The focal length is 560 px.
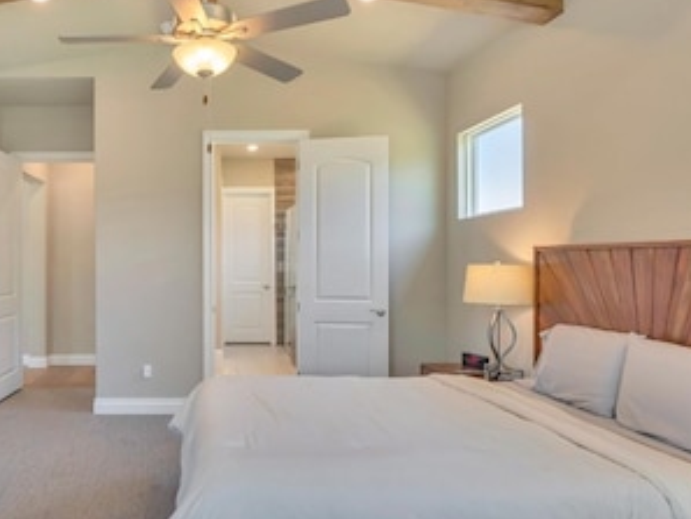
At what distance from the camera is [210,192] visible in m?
4.68

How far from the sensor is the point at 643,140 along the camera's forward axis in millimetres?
3156

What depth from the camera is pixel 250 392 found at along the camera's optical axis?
2782mm

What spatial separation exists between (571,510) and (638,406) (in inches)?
35.2

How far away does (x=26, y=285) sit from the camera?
20.0ft

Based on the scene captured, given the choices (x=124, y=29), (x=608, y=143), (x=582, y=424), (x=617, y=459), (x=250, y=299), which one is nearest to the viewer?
(x=617, y=459)

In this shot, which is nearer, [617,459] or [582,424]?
[617,459]

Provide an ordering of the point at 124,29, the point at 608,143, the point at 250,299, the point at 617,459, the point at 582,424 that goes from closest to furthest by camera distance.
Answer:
the point at 617,459 → the point at 582,424 → the point at 608,143 → the point at 124,29 → the point at 250,299

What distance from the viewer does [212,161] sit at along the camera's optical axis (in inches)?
188

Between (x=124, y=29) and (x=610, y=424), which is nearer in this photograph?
(x=610, y=424)

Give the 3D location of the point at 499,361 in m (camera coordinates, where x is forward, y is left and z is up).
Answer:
(4.02, -0.91, -0.67)

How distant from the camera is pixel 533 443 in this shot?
227 cm

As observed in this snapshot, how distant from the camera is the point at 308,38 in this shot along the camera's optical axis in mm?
4566

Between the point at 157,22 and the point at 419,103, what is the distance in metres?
2.29

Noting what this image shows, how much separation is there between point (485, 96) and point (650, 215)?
182 cm

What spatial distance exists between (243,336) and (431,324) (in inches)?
162

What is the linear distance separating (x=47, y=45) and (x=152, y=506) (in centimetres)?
350

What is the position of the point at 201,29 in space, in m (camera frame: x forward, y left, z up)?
(2.42, 0.66, 1.01)

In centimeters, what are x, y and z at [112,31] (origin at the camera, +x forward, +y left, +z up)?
(410, 182, 177)

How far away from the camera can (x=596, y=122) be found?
347 cm

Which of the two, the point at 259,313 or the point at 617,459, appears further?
the point at 259,313

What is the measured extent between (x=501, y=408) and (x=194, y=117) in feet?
10.9

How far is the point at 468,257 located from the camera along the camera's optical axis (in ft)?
15.7
